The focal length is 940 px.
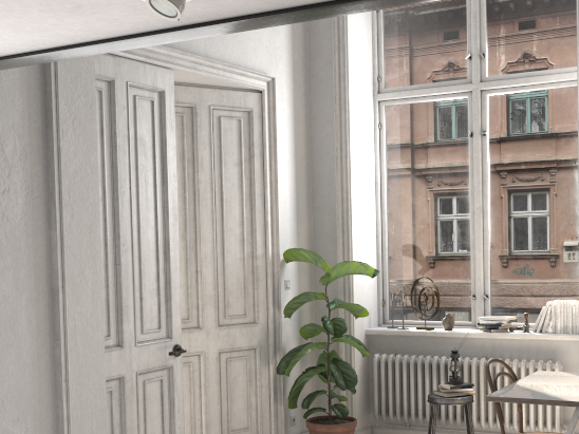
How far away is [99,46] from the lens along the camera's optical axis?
369cm

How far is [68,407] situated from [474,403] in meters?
3.30

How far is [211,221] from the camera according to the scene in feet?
22.3

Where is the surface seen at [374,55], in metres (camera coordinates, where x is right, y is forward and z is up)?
(0.71, 7.96, 1.35)

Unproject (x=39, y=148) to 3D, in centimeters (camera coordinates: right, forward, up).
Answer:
(-134, 507, 37)

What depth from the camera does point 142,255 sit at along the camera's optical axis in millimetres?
5833

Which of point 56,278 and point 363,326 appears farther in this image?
point 363,326

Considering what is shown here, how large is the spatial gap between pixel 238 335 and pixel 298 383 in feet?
1.99

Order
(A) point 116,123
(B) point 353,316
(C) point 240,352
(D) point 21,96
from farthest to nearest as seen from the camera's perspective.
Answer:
(B) point 353,316 → (C) point 240,352 → (A) point 116,123 → (D) point 21,96

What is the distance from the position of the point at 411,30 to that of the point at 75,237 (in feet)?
12.3

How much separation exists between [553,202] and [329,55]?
2.12 m

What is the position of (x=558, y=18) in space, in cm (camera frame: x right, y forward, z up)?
(204, 725, 150)

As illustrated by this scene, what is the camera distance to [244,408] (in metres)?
6.93

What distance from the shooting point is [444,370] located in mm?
7218

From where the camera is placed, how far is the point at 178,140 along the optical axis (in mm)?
6683

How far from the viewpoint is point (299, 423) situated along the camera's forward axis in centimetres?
741

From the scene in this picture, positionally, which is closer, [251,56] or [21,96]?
[21,96]

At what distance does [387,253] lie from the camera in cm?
790

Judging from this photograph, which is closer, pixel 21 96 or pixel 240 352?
pixel 21 96

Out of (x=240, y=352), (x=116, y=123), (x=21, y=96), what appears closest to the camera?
(x=21, y=96)

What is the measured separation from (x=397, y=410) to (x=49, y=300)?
3357 mm

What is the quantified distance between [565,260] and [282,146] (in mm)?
2348

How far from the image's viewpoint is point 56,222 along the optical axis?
5084 mm
